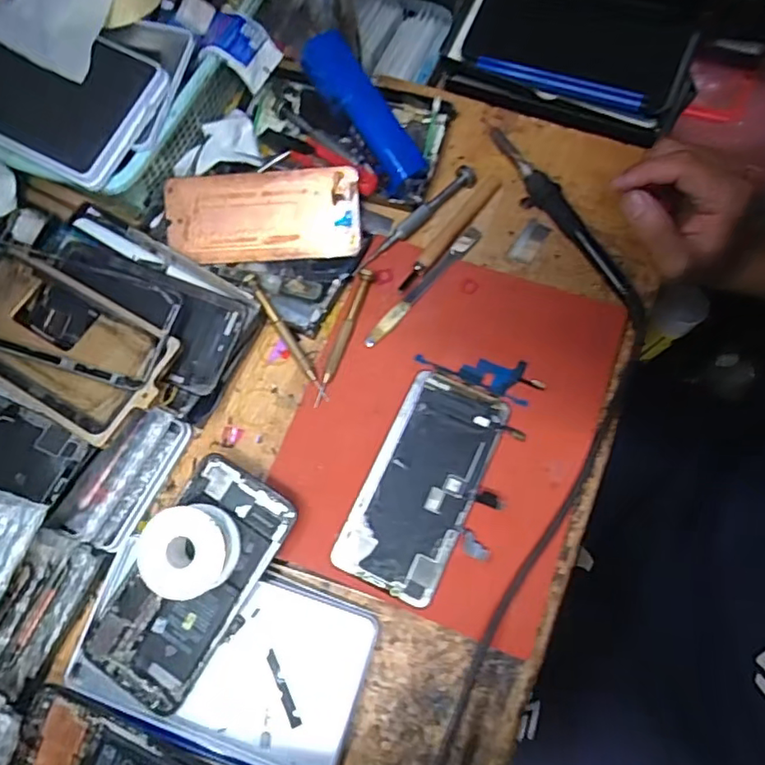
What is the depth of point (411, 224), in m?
0.45
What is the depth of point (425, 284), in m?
0.44
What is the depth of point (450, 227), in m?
0.45
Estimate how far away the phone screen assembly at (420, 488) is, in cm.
40.0
